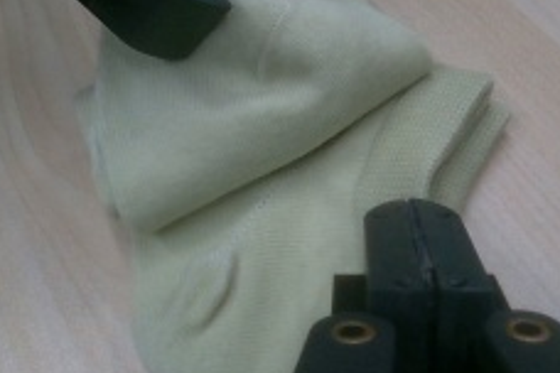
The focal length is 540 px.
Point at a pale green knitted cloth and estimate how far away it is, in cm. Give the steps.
Position in the image: (259, 138)
Edges: (123, 221), (503, 128)
Apparent size = sqrt((503 - 123)^2 + (221 - 128)^2) = 391 px
Actual size ≈ 9.6 cm
Depth = focal length * actual size / apparent size = 540 * 9.6 / 391 = 13.3 cm
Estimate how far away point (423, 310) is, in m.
0.069
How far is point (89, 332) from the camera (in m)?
0.126
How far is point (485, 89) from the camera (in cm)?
11.9
